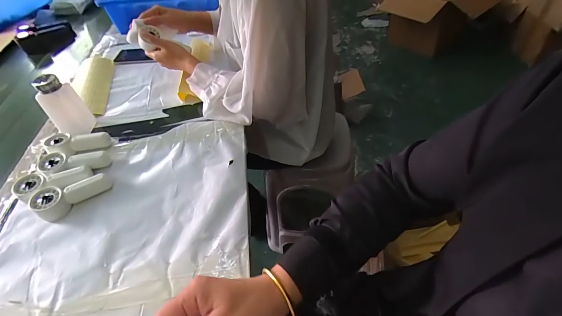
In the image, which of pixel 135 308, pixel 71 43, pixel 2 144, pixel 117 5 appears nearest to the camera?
pixel 135 308

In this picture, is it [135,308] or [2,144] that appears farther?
[2,144]

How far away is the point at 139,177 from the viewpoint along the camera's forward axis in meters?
0.521

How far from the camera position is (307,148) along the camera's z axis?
71.5cm

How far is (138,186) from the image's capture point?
0.507 meters

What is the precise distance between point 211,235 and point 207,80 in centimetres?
34.0

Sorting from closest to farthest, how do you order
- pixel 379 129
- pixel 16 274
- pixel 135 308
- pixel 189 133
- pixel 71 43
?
pixel 135 308 → pixel 16 274 → pixel 189 133 → pixel 71 43 → pixel 379 129

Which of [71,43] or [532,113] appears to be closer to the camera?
[532,113]

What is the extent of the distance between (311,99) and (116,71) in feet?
1.811

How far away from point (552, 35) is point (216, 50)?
5.852 feet

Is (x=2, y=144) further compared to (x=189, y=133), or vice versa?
(x=2, y=144)

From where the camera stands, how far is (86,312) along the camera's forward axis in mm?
369

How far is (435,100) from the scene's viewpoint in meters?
1.694

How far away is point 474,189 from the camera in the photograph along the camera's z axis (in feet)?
0.869

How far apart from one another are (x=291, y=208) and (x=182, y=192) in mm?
838

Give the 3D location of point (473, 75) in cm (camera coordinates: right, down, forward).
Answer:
(111.5, -47.9, 170.9)

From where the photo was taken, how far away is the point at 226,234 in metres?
0.427

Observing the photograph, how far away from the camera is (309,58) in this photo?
600 millimetres

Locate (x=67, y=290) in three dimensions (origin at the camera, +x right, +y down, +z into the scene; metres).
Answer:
(-0.280, 0.174, 0.387)

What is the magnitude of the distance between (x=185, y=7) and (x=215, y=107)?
0.533 m

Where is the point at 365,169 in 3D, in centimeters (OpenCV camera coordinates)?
(40.5, 5.4, 142.1)

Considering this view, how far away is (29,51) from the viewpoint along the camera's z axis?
0.978 metres

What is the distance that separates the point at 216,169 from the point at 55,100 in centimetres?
34.7
